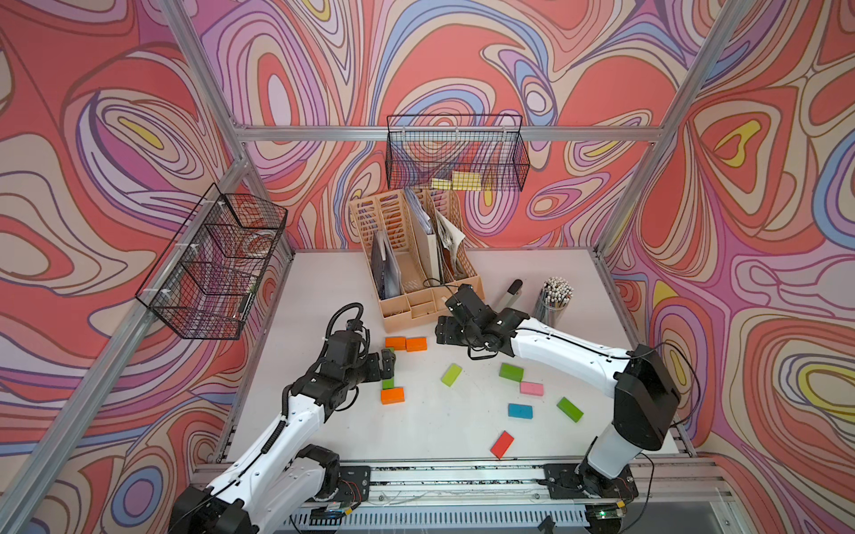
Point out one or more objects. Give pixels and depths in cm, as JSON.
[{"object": "orange block by organizer", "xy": [398, 343], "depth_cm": 96.3}, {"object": "red block", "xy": [503, 442], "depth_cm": 80.3}, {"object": "orange block", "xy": [394, 396], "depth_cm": 89.0}, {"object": "green block", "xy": [508, 370], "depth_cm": 90.5}, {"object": "orange block", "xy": [416, 344], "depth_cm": 96.8}, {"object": "green block", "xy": [564, 404], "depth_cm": 86.3}]
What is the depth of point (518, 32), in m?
0.772
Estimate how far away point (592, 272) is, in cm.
118.8
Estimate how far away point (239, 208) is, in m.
0.963
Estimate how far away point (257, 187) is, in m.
1.026
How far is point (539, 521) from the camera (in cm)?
70.9
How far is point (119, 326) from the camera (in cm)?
58.6
